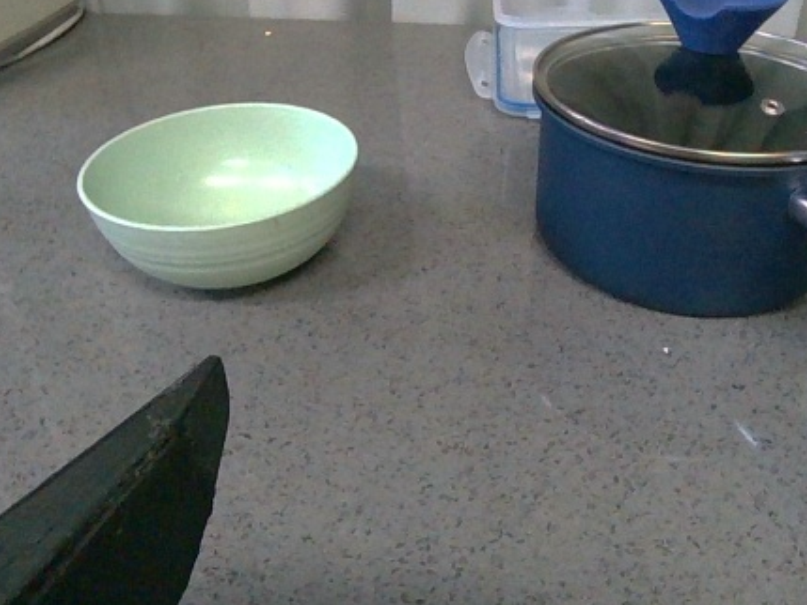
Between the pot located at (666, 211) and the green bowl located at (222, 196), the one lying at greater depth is the green bowl.
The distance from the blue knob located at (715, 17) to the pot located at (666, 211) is 8.9 cm.
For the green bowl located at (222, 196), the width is 12.2 cm.
